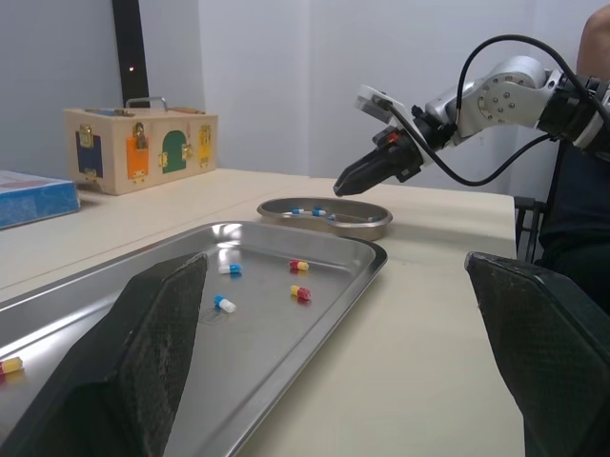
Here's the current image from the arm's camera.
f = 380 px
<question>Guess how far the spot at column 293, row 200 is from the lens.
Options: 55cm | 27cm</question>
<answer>55cm</answer>
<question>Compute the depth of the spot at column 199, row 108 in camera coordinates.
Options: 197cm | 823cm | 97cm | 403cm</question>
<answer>97cm</answer>
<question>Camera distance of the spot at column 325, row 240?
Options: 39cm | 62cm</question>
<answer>39cm</answer>
